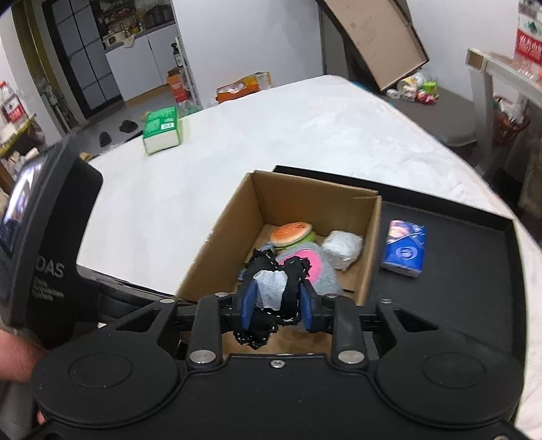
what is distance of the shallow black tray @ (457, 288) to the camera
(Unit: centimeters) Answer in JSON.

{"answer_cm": 23.9}

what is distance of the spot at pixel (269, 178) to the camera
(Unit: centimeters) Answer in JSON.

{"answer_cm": 26.5}

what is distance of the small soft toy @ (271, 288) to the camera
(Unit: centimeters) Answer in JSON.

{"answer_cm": 13.1}

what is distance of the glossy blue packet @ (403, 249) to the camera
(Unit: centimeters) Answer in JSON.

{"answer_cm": 26.4}

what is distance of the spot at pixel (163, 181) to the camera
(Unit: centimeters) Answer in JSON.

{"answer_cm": 45.5}

